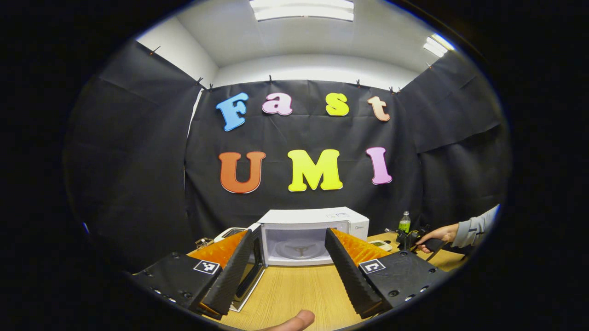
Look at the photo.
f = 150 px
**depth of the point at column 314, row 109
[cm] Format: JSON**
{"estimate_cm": 100}

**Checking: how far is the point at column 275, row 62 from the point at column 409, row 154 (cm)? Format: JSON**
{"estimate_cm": 183}

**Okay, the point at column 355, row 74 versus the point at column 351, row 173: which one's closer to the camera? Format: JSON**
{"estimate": "point at column 351, row 173"}

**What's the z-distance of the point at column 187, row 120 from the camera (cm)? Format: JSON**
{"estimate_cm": 80}

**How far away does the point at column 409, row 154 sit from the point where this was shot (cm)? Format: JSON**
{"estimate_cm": 88}

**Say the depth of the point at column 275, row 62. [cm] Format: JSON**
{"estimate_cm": 137}

